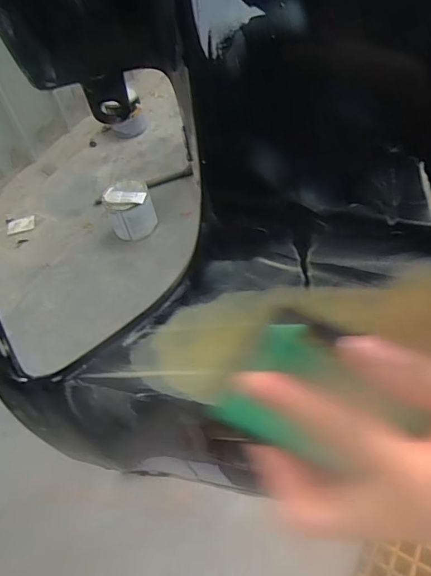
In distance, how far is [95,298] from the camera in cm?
140.3

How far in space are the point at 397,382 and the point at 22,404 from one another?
23.6 cm

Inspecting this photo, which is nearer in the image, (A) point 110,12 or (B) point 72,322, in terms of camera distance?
(A) point 110,12

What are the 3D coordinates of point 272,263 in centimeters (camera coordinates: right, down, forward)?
(2.8, -1.2, 21.8)

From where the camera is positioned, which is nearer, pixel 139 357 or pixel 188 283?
pixel 188 283

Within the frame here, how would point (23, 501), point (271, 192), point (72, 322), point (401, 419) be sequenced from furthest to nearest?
point (72, 322), point (23, 501), point (271, 192), point (401, 419)

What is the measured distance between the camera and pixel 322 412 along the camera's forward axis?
196mm

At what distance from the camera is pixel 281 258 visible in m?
0.217

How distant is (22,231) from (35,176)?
0.361 metres

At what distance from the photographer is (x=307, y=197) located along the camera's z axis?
0.680ft

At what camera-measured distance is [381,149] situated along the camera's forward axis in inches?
7.94

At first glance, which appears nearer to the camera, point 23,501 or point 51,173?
point 23,501

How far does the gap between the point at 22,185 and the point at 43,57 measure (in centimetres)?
191.1

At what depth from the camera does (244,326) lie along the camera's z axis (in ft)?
0.768

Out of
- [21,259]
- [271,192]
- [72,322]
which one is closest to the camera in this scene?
[271,192]

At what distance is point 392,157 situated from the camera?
0.202 metres

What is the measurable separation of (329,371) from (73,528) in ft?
3.261

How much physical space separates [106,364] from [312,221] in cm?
14.5

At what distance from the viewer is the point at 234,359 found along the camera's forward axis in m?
0.244

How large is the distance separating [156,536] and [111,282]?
0.771 metres

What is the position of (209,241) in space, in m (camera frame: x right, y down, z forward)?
(-0.003, -0.023, 0.216)

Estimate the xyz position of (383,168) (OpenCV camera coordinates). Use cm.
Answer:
(7.8, -5.5, 20.3)

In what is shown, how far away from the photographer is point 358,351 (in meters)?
0.201
